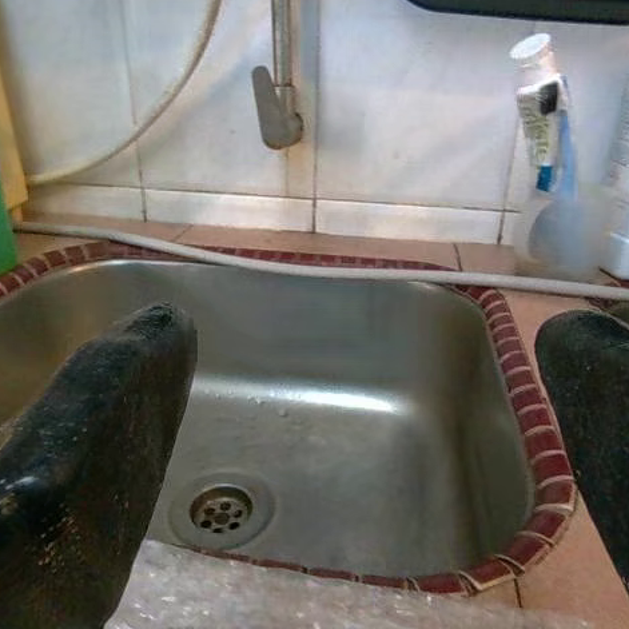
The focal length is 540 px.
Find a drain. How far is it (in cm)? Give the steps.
Location: (219, 509)
Endpoints: (190, 510), (251, 510)
Span in the image = 251 - 190 = 61 px
Actual span ≈ 5.1 cm
Depth = focal length × actual span / span in the image = 540 × 5.1 / 61 = 45.1 cm
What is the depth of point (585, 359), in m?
0.09
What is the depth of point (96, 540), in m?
0.07
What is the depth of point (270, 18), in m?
0.49
